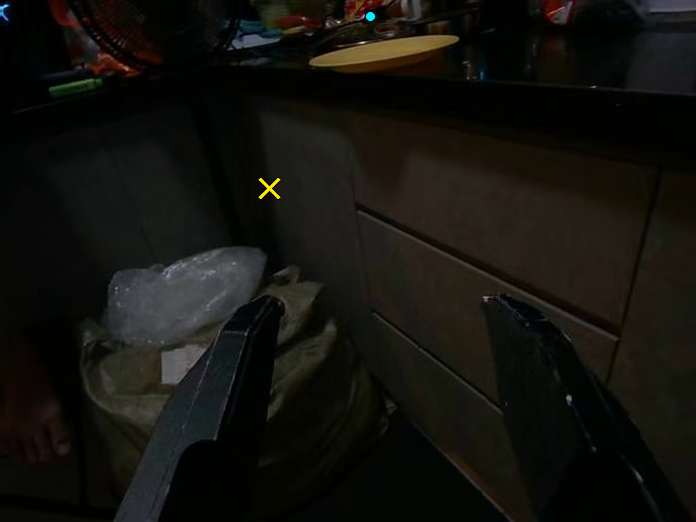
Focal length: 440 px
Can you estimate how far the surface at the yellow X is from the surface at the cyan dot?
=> about 46.4 centimeters
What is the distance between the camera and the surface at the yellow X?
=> about 114.4 centimeters
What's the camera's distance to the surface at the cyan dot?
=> about 93.6 centimeters
